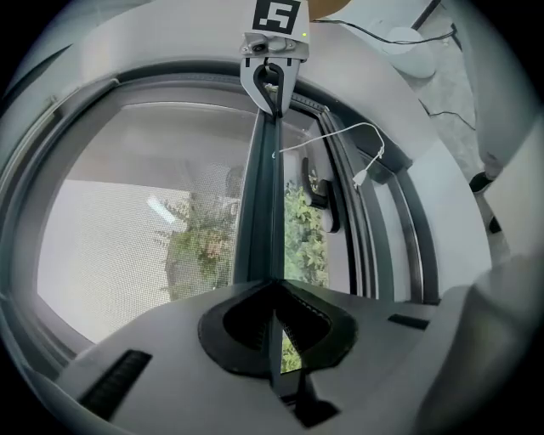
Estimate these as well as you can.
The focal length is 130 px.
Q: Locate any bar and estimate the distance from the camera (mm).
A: (x=263, y=186), 135 mm
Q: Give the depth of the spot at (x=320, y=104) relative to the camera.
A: 336 mm
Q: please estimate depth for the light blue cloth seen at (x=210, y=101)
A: can't see any light blue cloth
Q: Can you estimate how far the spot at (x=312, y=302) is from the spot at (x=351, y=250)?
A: 171 mm
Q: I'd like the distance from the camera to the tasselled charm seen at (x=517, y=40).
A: not in the image
